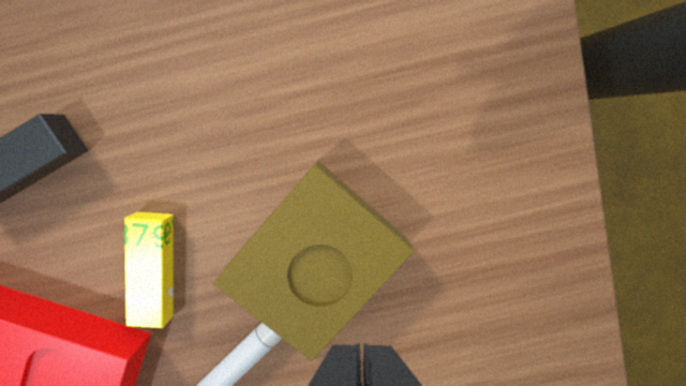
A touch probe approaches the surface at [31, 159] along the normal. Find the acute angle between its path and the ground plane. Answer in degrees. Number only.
90
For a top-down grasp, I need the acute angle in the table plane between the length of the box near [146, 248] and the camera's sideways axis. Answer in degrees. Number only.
86
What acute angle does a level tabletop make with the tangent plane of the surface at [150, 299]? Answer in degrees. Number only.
0
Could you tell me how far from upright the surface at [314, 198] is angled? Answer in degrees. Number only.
90
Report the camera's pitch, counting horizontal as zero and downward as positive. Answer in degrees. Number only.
80
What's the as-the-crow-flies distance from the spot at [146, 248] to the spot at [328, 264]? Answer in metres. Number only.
0.102
